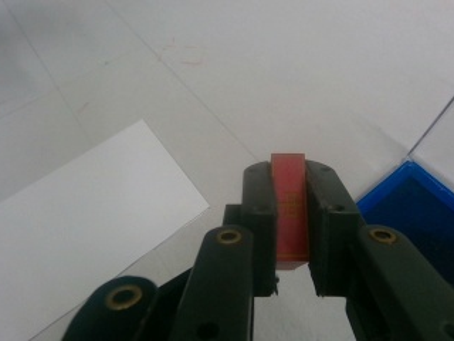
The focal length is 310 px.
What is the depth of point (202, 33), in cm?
30.8
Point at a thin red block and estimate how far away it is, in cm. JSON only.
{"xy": [290, 206], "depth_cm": 9.5}
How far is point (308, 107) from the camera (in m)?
0.248
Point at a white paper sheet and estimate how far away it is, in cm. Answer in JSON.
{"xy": [65, 235], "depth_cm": 20.6}
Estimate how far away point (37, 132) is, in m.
0.255
